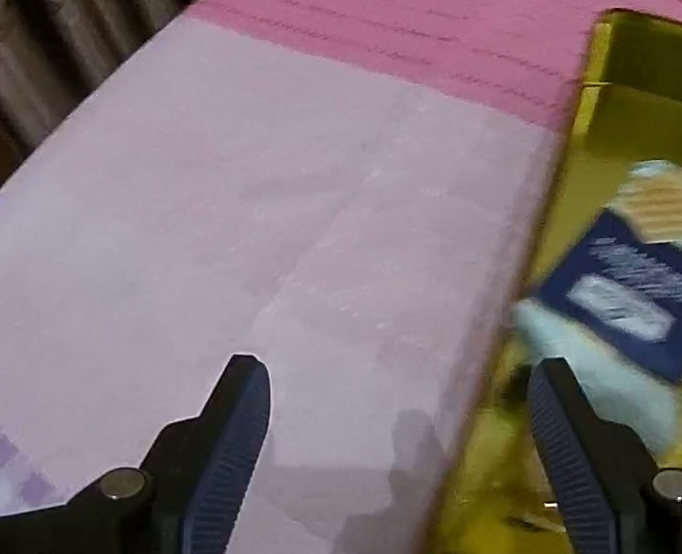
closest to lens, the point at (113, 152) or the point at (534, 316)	the point at (534, 316)
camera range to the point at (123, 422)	8.6 inches
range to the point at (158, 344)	9.1 inches
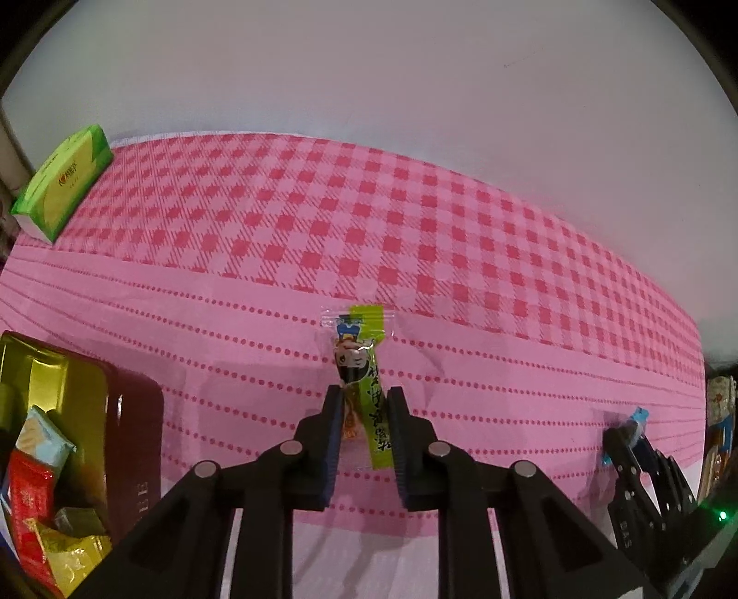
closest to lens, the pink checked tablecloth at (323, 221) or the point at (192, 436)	the point at (192, 436)
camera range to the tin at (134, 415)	4.0 inches
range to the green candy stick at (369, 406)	4.3 inches
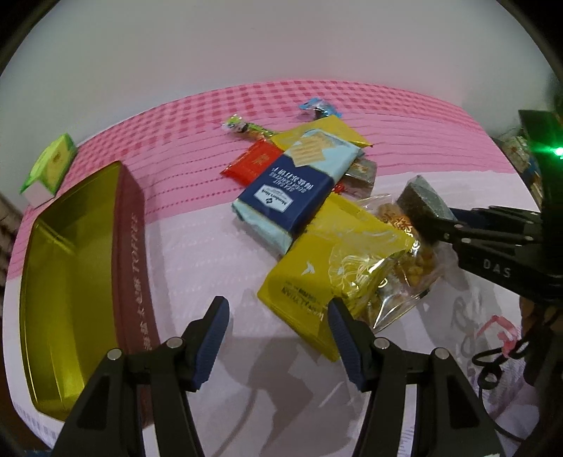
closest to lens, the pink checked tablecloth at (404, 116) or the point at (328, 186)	the point at (328, 186)
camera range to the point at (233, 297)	6.1 inches
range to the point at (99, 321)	5.6 inches
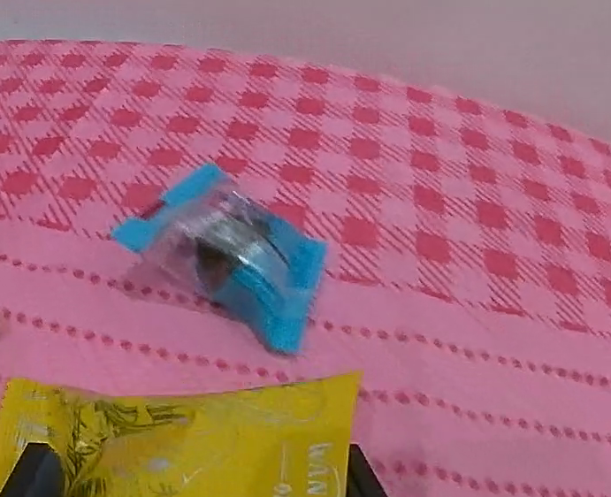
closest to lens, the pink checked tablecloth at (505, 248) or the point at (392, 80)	the pink checked tablecloth at (505, 248)
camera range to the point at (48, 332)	5.5 inches
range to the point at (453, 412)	5.5 inches
